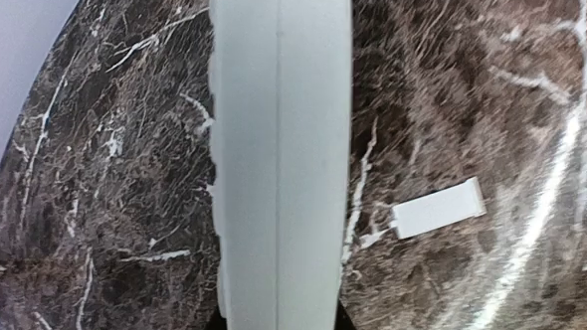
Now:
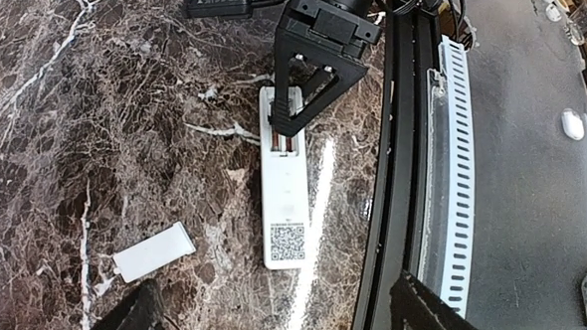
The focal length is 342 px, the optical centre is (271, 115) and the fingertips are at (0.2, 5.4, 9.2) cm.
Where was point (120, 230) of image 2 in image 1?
[406, 177]
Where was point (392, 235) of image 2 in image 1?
out of view
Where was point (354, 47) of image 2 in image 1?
out of view
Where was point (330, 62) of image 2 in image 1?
out of view
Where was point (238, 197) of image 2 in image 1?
[537, 159]
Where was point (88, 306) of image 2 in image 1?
[347, 257]
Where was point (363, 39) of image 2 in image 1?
out of view
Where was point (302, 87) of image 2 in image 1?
out of view
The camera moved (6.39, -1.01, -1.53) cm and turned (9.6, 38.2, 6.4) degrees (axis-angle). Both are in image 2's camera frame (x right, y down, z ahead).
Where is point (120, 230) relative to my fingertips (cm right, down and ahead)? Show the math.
In image 1: (406, 177)
Lens distortion: too large to triangulate
Estimated depth: about 24.0 cm
Right of the camera: about -11.8 cm
Down from the camera: about 9.0 cm
Offset = (right, down, depth) - fingertips = (-11.8, 9.0, 24.0) - (0.2, 5.4, 9.2) = (-12.0, 3.6, 14.8) cm
Would the fingertips close on that exact spot? no
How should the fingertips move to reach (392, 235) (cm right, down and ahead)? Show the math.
In image 1: out of view, so can't triangulate
Estimated depth: about 28.6 cm
Right of the camera: about 11.1 cm
Down from the camera: about 10.9 cm
Offset = (right, down, depth) - fingertips = (11.1, 10.9, 28.6) - (0.2, 5.4, 9.2) = (10.9, 5.5, 19.4) cm
Would the fingertips close on that exact spot? no
